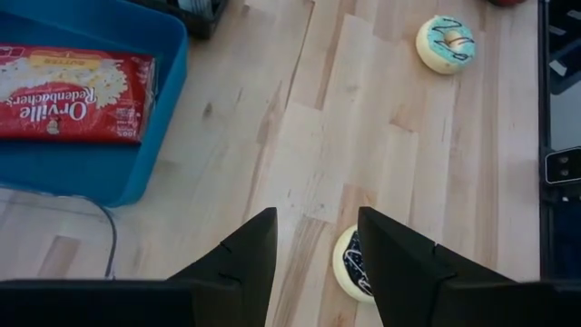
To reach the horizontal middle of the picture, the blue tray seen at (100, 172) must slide right.
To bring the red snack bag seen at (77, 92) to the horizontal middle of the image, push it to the right.
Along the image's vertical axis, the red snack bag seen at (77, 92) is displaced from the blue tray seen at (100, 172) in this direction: up.
